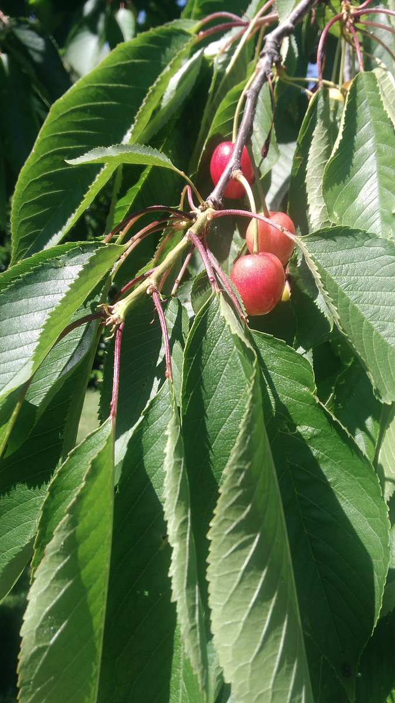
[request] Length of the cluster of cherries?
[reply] 58 mm
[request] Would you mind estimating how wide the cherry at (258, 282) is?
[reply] 20 mm
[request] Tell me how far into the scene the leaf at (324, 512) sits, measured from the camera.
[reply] 235 mm
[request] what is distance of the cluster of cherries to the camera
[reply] 286 mm
